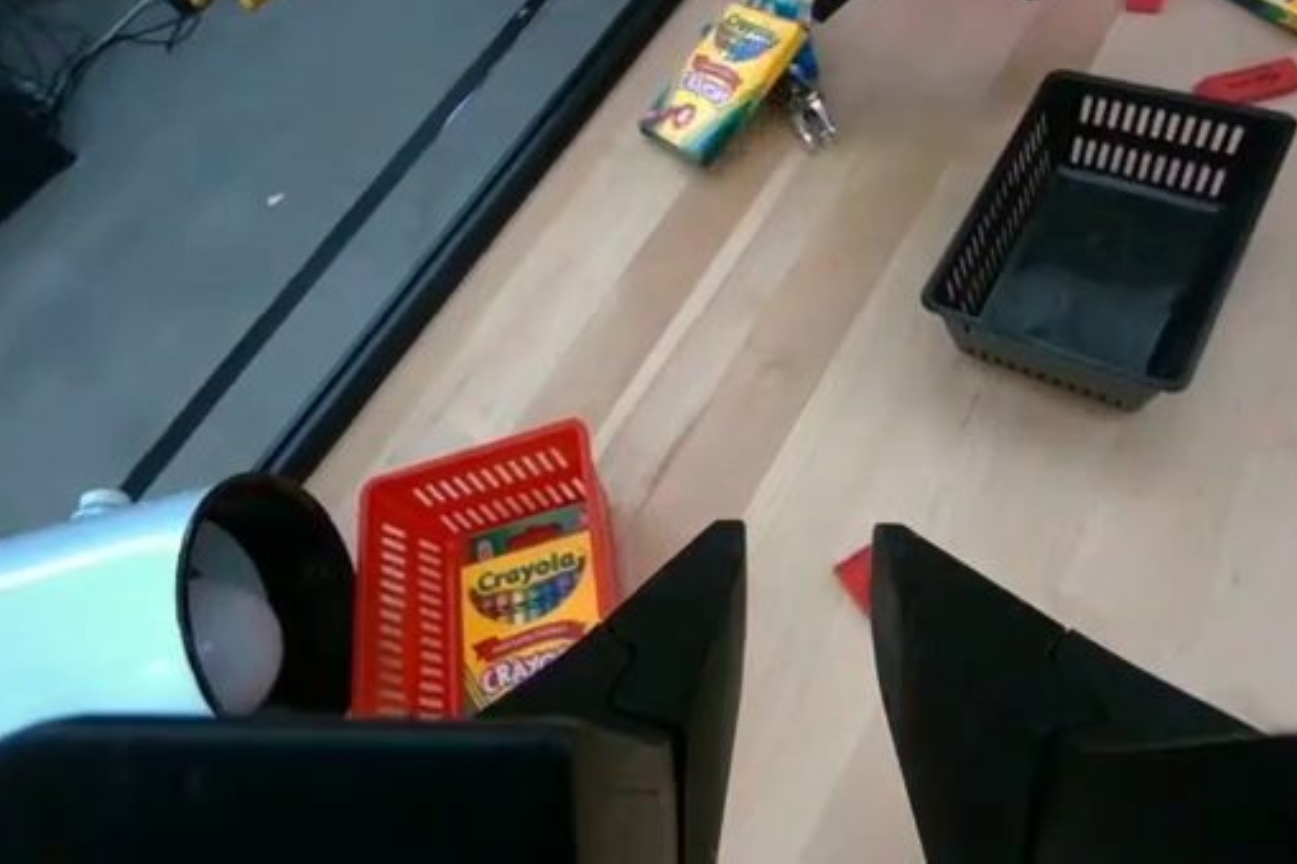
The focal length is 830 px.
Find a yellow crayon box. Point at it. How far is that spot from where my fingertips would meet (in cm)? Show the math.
Where the fingertips would meet: pixel (802, 558), depth ~ 11.0 cm
Yellow crayon box: pixel (737, 62), depth ~ 51.0 cm
Forward = object depth - fingertip depth = 51.0 - 11.0 = 40.0 cm
Right of the fingertips ~ -0.3 cm
Down from the fingertips ~ -23.7 cm
Total distance = sqrt(forward**2 + right**2 + down**2) = sqrt(40.0**2 + (-0.3)**2 + (-23.7)**2) = 46.5 cm
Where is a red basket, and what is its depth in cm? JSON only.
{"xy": [523, 477], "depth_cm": 39.3}
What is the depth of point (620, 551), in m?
0.406
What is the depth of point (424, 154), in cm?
197.8
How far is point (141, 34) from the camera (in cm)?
258.0
